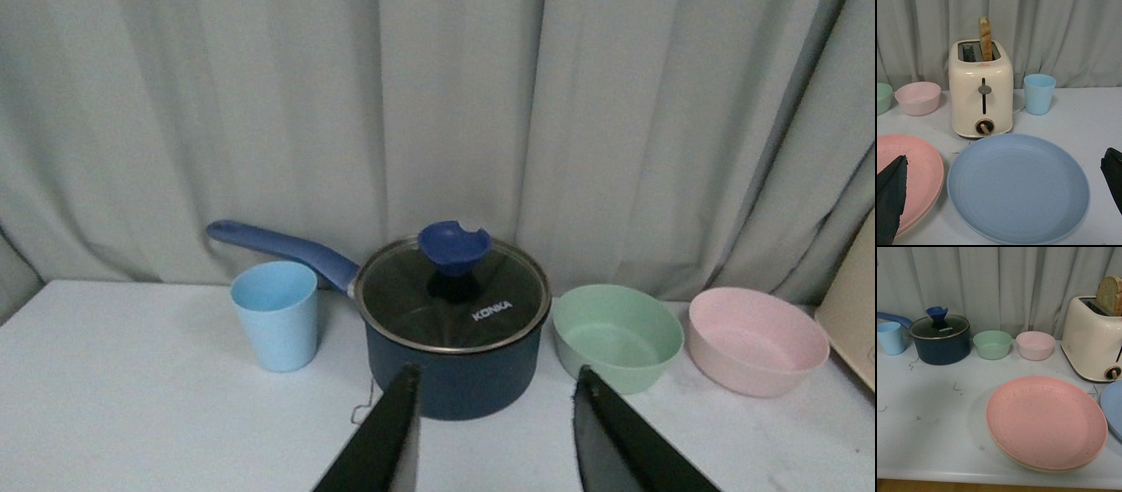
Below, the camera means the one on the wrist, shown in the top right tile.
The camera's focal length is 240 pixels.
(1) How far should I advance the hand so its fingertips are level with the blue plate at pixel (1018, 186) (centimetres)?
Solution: Roughly 20.4 cm
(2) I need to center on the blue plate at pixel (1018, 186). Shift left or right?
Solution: Right
